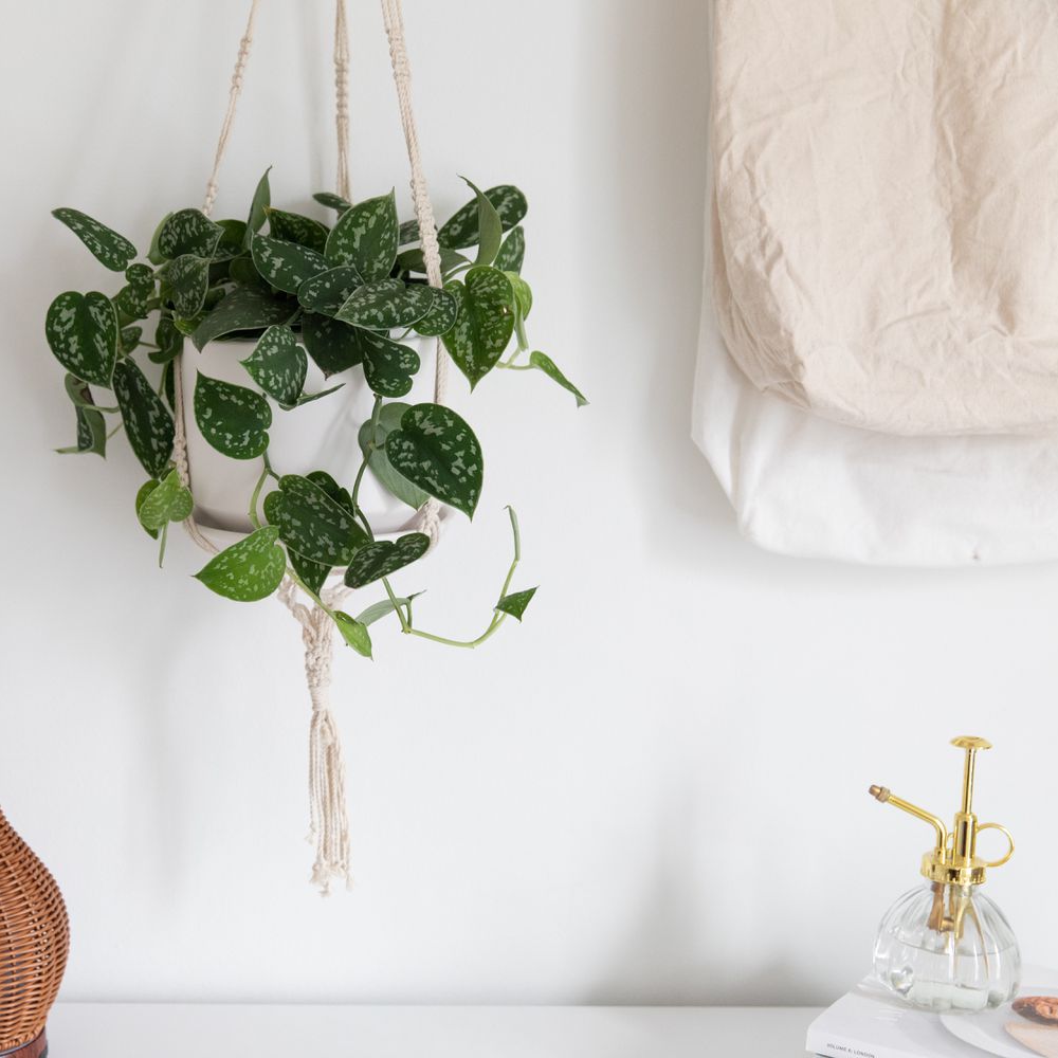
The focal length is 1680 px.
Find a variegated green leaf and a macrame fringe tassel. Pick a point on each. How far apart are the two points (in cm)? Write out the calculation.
Variegated green leaf: at (143, 418), depth ≈ 98.3 cm
Macrame fringe tassel: at (324, 763), depth ≈ 104.0 cm
Gap across the image ≈ 23.6 cm
Depth gap = 104.0 − 98.3 = 5.7 cm
Distance = √(gap across the image² + depth gap²) = √(23.6² + 5.7²) = 24.3 cm
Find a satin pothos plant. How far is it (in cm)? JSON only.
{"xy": [289, 330], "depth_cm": 90.6}
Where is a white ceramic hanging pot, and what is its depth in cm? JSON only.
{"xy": [295, 437], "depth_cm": 94.5}
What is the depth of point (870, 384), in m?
0.99
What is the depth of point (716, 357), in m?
1.05
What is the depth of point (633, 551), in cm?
111.2
